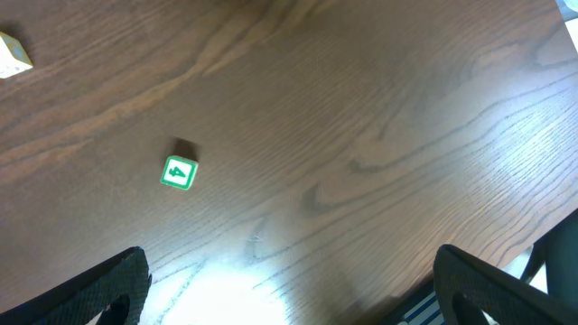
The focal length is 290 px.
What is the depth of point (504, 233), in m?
0.43
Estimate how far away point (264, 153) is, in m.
0.35
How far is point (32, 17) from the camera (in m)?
0.30
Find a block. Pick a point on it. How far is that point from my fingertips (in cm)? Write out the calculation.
Where the fingertips would meet: pixel (285, 268), depth ≈ 9.5 cm
Block: pixel (179, 171), depth ≈ 30.7 cm
Forward = object depth - fingertip depth = 30.7 - 9.5 = 21.2 cm
Right of the fingertips ≈ -11.2 cm
Down from the fingertips ≈ -2.4 cm
Distance = √(forward² + right² + down²) = √(21.2² + (-11.2)² + (-2.4)²) = 24.1 cm
